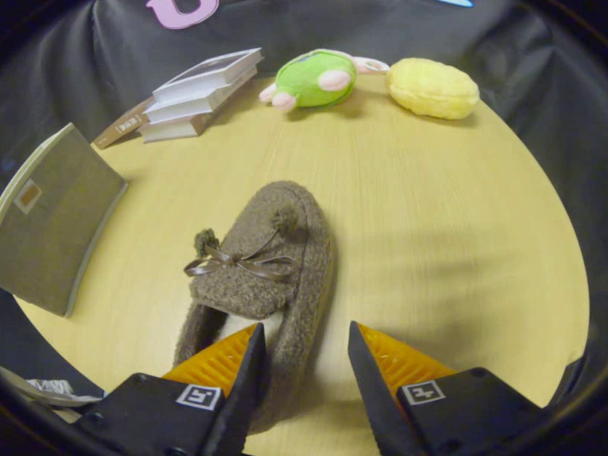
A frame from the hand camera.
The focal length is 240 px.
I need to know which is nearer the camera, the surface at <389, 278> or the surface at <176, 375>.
The surface at <176, 375>, by the look of it.
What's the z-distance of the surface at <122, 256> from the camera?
About 10.4 inches.
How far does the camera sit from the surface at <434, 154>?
It's roughly 11.0 inches from the lens.
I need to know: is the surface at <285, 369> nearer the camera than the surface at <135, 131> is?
Yes.
